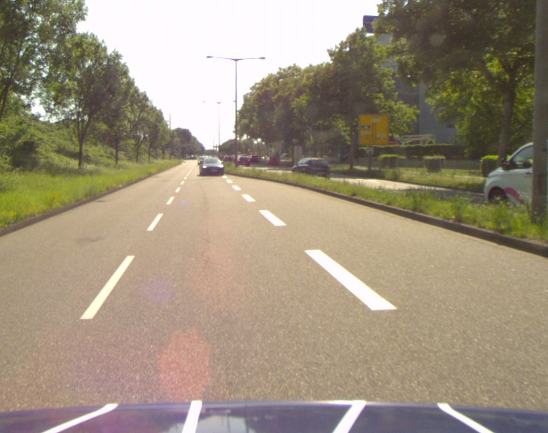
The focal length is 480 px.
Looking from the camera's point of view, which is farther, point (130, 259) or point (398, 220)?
point (398, 220)

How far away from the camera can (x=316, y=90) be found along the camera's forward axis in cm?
4653

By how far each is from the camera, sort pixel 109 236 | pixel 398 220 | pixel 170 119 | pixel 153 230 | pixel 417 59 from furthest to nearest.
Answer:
pixel 170 119 > pixel 417 59 > pixel 398 220 > pixel 153 230 > pixel 109 236

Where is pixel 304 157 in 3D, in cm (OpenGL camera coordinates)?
(392, 908, -7350)

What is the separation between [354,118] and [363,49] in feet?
21.4

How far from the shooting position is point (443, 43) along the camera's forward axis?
71.7 feet

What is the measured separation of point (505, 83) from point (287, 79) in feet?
137

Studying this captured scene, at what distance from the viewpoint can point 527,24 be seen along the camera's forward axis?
1955 cm

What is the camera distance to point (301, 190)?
22257 mm

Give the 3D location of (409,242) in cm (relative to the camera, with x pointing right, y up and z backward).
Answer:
(238, -43, -950)

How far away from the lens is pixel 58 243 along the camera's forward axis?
372 inches

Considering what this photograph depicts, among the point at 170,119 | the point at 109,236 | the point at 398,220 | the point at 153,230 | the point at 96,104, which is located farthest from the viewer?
the point at 170,119

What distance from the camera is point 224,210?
14839 millimetres

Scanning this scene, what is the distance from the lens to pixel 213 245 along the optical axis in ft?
30.6

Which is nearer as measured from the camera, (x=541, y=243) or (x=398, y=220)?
(x=541, y=243)

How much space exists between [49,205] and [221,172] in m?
26.1

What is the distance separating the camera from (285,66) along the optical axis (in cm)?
7707

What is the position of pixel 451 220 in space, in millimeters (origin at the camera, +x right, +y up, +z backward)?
(3423, -18, -10469)

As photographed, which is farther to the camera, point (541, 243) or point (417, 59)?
point (417, 59)

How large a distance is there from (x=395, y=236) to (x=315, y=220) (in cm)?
285

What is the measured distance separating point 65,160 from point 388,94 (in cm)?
2942

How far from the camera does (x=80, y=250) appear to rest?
8.73 metres

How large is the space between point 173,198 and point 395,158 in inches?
1915
